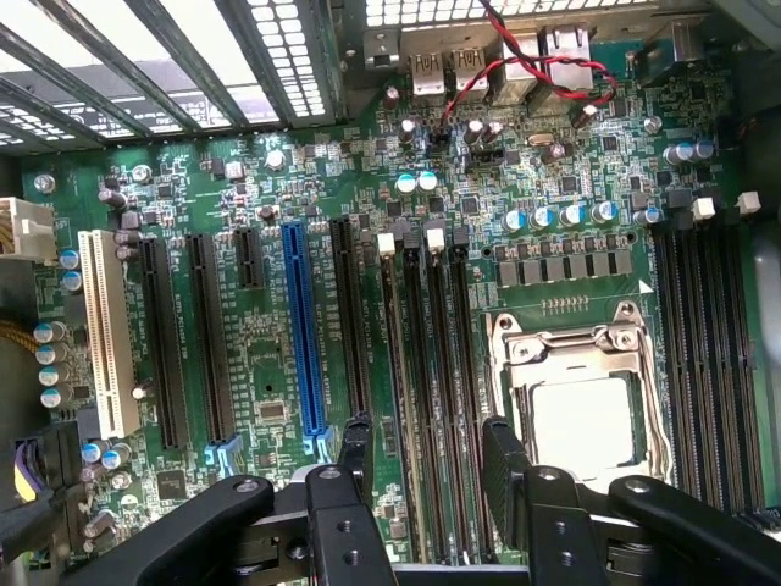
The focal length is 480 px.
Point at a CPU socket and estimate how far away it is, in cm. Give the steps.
Pixel: (583, 393)
Edge pixels: (497, 411), (656, 386)
Size in the image = sqrt((656 - 497)^2 + (411 - 386)^2) = 161 px
True size: about 7.3 cm
Distance from the camera = focal length * true size / size in the image = 480 * 7.3 / 161 = 21.8 cm
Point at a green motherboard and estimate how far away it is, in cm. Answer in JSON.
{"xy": [255, 342], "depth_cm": 21.1}
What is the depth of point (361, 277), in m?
0.212
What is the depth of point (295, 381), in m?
0.212
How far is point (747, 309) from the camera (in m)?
0.219
